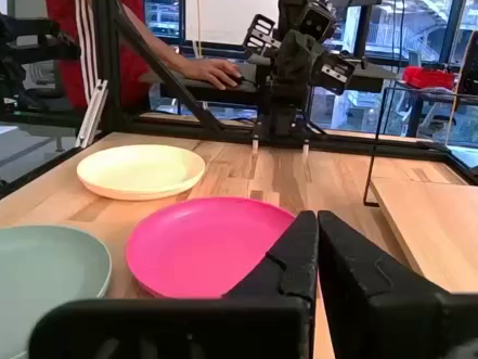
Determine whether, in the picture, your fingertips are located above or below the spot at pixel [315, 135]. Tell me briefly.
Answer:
The fingertips appear below the spot at pixel [315, 135] in the picture.
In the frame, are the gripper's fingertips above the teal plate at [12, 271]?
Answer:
Yes.
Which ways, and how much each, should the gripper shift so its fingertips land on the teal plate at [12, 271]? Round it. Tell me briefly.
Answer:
It's 11 in left, 6 in down and 7 in forward.
